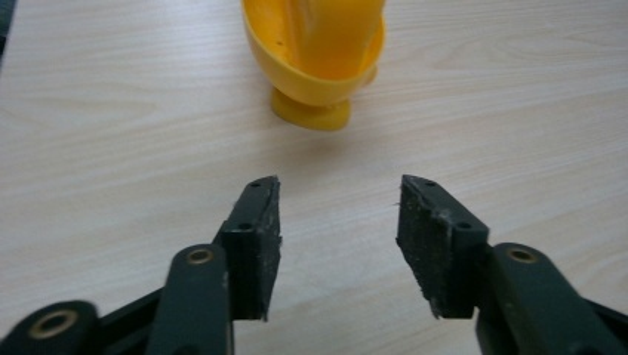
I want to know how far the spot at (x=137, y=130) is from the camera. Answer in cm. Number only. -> 18.3
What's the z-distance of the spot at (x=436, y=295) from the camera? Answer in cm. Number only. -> 7.9
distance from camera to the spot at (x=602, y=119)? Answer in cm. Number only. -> 24.2
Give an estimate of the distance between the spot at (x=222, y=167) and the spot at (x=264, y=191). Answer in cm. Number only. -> 9.1
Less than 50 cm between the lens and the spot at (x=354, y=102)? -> Yes.
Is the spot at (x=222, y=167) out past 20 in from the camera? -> No.
